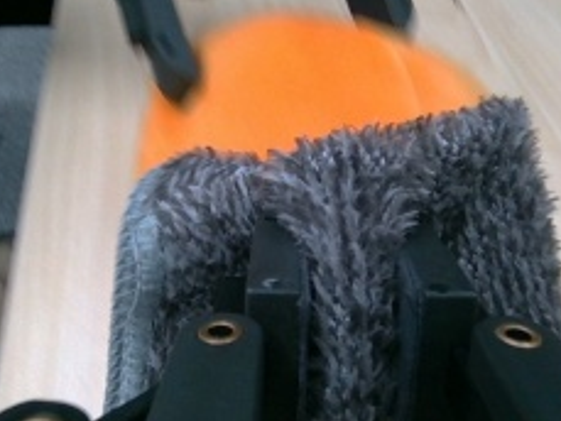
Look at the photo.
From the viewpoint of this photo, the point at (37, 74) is 1.43 metres away.
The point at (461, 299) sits 0.07 metres from the camera.
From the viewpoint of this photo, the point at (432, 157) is 0.09 metres away.
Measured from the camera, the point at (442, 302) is 0.07 metres away.
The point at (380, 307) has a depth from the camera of 0.08 metres.
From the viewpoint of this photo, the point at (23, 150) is 1.24 metres away.
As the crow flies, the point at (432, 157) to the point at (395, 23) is 0.09 metres.
